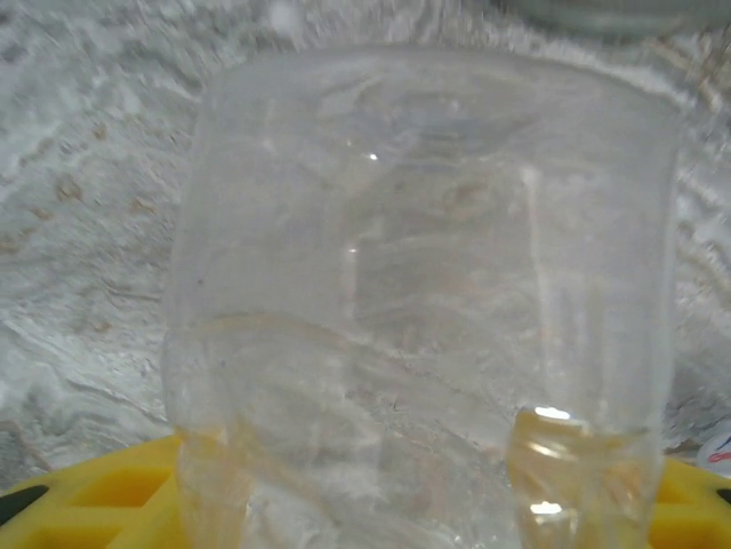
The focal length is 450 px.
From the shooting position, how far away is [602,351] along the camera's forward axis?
0.190 m

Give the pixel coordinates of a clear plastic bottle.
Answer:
[423, 263]

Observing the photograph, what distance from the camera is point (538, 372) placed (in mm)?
193

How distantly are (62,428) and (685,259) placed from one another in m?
0.300

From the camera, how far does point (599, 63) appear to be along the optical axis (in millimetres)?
201

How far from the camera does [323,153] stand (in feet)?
0.698

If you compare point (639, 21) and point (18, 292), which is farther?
point (18, 292)

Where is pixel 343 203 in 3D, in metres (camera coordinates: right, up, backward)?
(-0.013, 0.034, -0.210)

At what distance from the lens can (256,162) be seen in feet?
0.713

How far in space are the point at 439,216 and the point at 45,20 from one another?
0.781 ft

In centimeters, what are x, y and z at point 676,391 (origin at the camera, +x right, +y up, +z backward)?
(12.8, -4.9, -18.5)

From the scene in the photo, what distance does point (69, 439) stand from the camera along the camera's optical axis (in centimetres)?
21.8

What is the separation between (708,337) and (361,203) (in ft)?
0.522

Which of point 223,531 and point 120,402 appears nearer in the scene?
point 223,531

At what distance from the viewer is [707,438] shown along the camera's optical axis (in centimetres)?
18.2

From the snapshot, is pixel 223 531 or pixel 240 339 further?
pixel 240 339

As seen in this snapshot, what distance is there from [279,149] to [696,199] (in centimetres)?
18.8

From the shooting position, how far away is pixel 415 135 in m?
0.207
